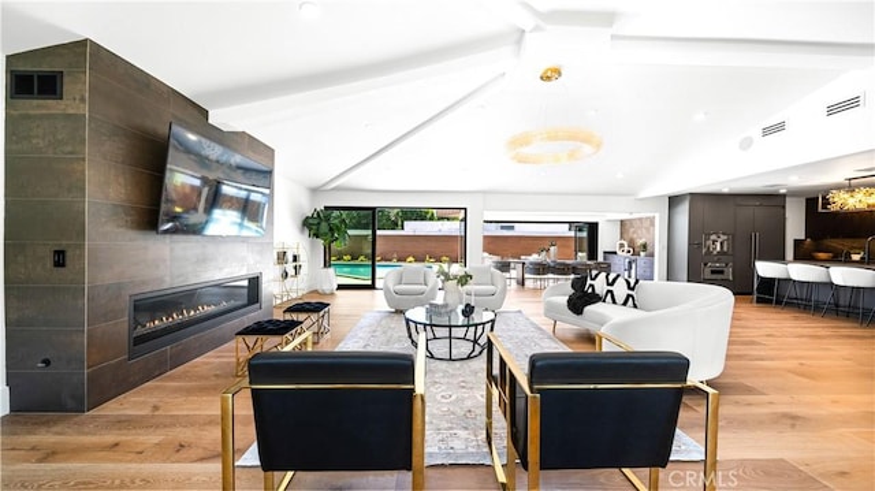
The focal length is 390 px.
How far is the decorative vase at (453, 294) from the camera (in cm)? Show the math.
Endpoints: (452, 280), (452, 308)
Real size: about 33.6 cm
Size in the image = 308 - 280 = 28 px
Depth = focal length * real size / size in the image = 390 * 33.6 / 28 = 468.0 cm
